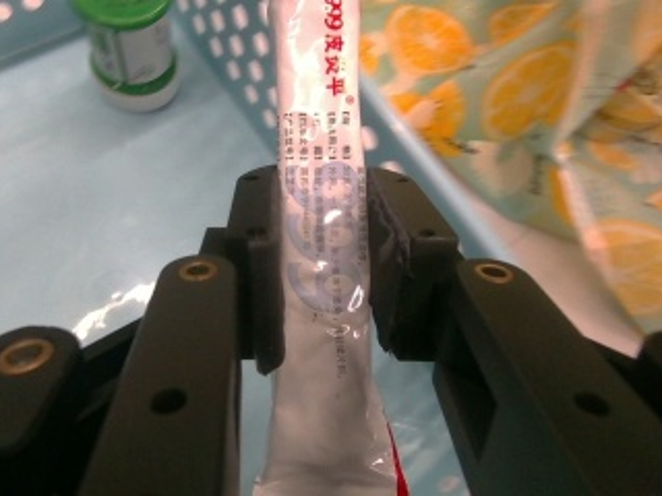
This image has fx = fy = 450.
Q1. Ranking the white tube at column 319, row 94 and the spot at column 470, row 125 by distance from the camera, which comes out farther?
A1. The spot at column 470, row 125

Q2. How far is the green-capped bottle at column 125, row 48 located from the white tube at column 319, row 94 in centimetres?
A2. About 12.6 cm

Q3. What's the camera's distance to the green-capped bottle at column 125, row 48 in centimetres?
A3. About 17.5 cm

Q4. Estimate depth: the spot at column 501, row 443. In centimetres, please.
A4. About 6.4 cm

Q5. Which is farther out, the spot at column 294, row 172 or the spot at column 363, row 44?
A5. The spot at column 363, row 44

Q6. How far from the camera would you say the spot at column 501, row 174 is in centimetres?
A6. About 23.7 cm

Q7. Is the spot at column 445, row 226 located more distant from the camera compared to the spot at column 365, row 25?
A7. No

